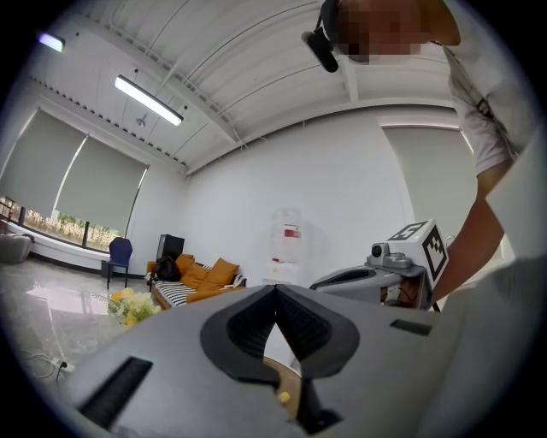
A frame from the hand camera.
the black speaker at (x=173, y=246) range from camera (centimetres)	218.0
